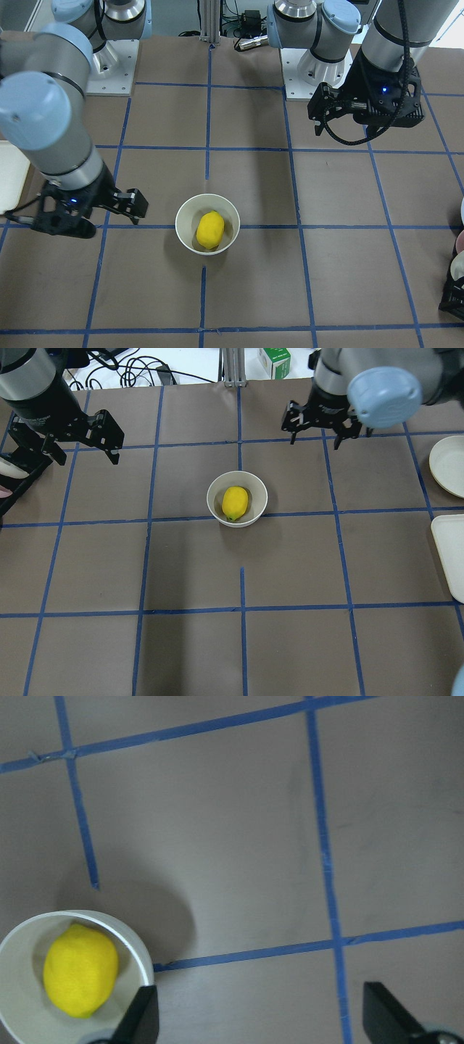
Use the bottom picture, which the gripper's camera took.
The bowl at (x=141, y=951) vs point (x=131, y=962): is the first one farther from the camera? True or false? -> False
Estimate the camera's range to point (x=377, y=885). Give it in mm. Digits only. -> 343
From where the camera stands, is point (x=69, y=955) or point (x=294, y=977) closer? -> point (x=69, y=955)
